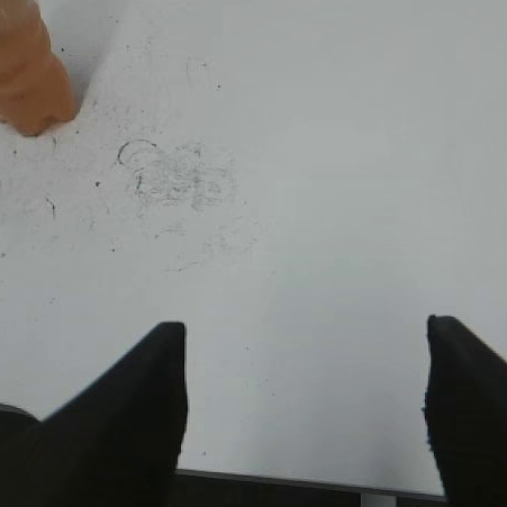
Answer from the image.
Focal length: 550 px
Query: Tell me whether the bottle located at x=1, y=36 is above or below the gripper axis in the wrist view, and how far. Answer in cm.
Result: 5.1 centimetres up
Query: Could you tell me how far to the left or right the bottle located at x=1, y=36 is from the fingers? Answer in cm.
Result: 17.9 centimetres to the left
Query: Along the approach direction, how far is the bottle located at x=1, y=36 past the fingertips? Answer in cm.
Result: around 26.1 centimetres
